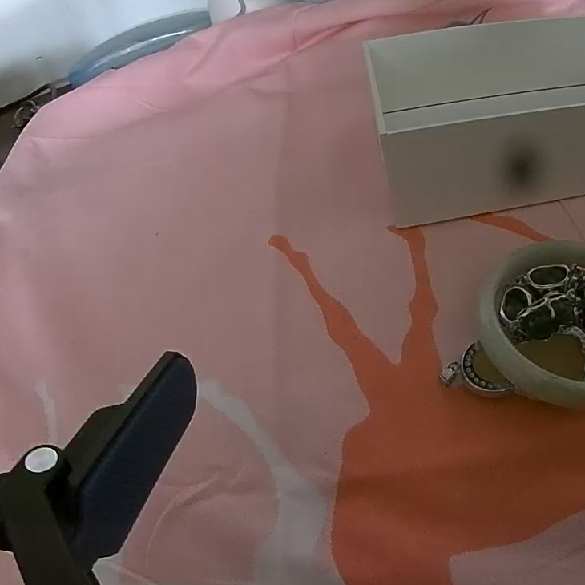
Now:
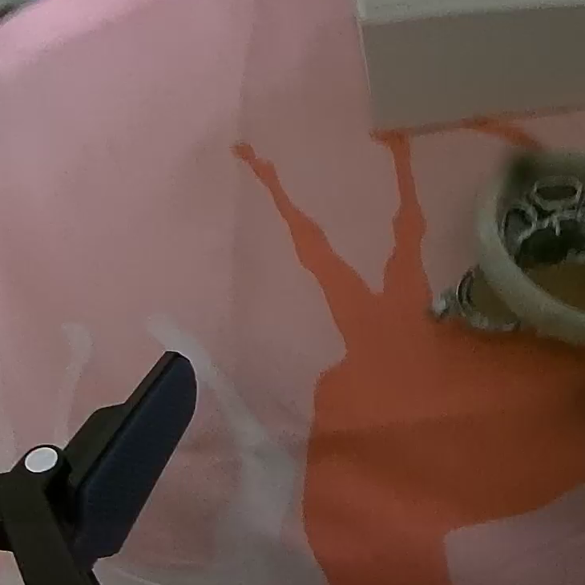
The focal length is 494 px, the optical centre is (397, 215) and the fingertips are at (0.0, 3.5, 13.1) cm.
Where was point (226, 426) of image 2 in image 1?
[267, 472]
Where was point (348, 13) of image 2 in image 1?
[368, 114]
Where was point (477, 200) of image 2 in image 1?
[480, 286]
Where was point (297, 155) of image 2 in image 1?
[327, 246]
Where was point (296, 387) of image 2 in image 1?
[328, 440]
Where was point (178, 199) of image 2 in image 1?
[222, 282]
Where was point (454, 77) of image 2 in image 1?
[460, 181]
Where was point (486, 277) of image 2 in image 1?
[486, 351]
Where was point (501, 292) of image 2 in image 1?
[497, 363]
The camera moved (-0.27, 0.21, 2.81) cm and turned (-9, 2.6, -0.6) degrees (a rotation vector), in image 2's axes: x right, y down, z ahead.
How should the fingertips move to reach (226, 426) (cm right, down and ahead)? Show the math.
In image 1: (267, 472)
Lens distortion: too large to triangulate
Estimated depth: about 11.4 cm
Right of the camera: about -4.4 cm
Down from the camera: about 5.5 cm
Offset = (right, down, depth) - fingertips = (-4.4, 5.5, 11.4) - (0.0, 3.5, 13.1) = (-4.4, 2.0, -1.7) cm
Is that point where the fingertips would close? maybe
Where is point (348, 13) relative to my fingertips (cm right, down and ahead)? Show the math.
In image 1: (368, 114)
Lens distortion: too large to triangulate
Estimated depth: about 23.0 cm
Right of the camera: about -2.4 cm
Down from the camera: about -10.0 cm
Offset = (right, down, depth) - fingertips = (-2.4, -10.0, 23.0) - (0.0, 3.5, 13.1) = (-2.4, -13.5, 9.9) cm
Is that point where the fingertips would close? no
